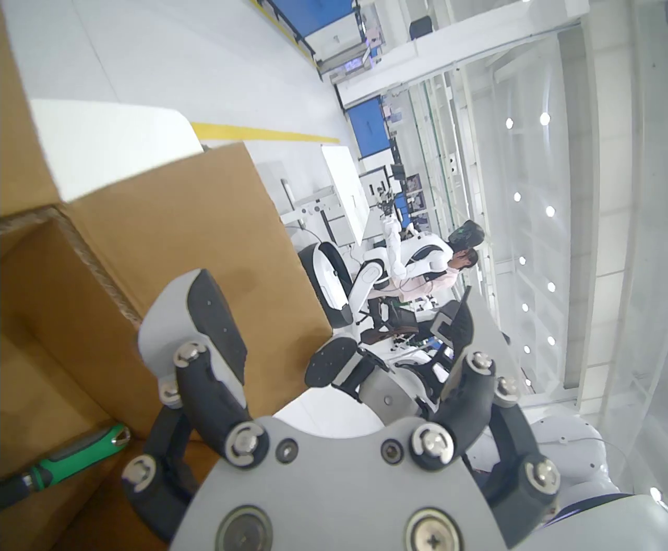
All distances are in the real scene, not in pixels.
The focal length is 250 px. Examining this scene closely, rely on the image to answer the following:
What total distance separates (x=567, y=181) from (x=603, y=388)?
550.0cm

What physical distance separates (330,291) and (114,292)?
5.684 ft

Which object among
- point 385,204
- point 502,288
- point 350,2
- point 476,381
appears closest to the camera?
point 476,381

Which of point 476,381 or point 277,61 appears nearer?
point 476,381

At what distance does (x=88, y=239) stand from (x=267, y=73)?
10.489 feet

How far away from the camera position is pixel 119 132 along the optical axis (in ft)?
1.084

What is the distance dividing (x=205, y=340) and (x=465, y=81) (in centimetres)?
796.8

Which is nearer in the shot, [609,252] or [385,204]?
[385,204]

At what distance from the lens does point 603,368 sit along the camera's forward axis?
5.836m

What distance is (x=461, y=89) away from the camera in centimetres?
592.6

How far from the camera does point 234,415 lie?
2.71 inches

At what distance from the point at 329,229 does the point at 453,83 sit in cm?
568.9

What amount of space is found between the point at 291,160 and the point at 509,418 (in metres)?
2.842

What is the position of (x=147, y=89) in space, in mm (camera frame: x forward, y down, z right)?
(1118, -893, -931)

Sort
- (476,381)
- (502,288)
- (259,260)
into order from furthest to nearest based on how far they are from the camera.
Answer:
(502,288), (259,260), (476,381)

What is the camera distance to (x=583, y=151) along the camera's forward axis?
4890mm

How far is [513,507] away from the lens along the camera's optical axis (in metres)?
0.056

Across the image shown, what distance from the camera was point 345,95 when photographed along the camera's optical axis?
5.674 metres

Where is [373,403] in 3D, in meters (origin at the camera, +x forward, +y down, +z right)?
(0.239, 0.124, 0.032)

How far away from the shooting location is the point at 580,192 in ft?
17.442

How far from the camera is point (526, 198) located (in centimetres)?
625.7

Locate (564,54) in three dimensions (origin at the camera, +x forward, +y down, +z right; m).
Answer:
(4.317, -4.409, 4.435)
